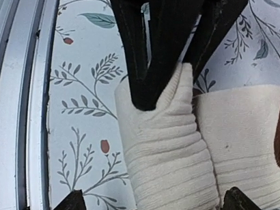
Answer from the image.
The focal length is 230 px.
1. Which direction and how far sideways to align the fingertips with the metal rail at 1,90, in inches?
4.4in left.
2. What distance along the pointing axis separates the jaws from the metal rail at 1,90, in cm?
6.9cm.
